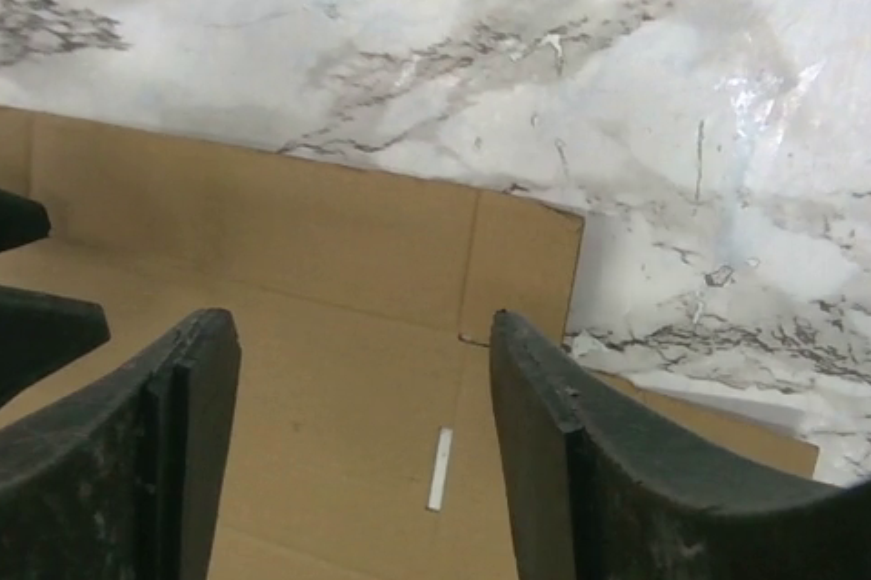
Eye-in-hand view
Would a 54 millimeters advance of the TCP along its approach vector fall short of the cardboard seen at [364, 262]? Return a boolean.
True
